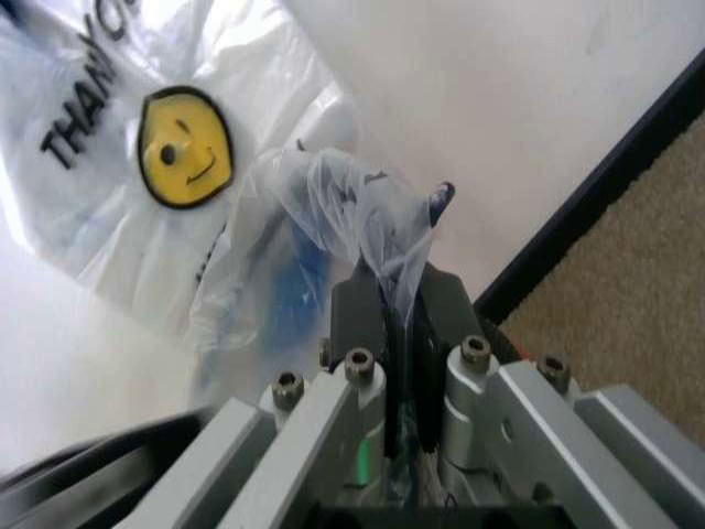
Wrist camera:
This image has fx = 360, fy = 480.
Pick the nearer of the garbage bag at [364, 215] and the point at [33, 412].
garbage bag at [364, 215]
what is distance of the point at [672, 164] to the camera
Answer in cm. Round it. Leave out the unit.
40
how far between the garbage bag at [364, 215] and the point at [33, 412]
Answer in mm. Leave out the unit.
525
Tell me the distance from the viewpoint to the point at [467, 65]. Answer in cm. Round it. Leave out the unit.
35
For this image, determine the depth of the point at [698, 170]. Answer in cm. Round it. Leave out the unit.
38
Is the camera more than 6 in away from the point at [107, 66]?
yes
